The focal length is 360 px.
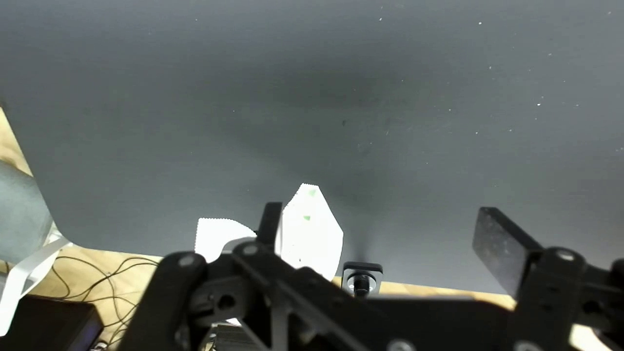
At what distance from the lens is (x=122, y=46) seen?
0.500 metres

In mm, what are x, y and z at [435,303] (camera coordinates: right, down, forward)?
(32, 33, 94)

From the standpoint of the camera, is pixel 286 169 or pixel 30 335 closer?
pixel 286 169

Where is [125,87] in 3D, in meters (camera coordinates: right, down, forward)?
(-0.282, -0.134, 0.534)

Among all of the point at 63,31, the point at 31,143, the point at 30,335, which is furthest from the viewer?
the point at 30,335

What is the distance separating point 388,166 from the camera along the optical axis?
569mm

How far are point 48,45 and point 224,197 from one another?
336mm

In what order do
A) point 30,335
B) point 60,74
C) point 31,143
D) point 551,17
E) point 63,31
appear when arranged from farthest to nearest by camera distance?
1. point 30,335
2. point 31,143
3. point 60,74
4. point 63,31
5. point 551,17

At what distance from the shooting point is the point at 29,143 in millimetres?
609

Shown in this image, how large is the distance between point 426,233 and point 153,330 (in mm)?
612

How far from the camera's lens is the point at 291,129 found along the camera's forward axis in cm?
54.8

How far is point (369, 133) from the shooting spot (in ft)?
1.769

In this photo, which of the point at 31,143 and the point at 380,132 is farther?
the point at 31,143

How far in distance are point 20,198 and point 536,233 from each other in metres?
1.415

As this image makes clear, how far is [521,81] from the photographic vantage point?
47.7 centimetres

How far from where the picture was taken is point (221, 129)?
1.834 feet

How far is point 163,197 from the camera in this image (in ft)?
2.120

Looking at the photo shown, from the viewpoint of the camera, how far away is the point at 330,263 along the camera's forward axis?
15.49 inches

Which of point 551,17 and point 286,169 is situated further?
point 286,169

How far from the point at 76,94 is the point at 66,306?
2165 millimetres

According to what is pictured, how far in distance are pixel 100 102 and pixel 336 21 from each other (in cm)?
38.0

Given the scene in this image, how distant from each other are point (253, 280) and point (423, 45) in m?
0.441

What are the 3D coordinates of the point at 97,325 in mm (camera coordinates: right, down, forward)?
(-1340, 916, 2212)
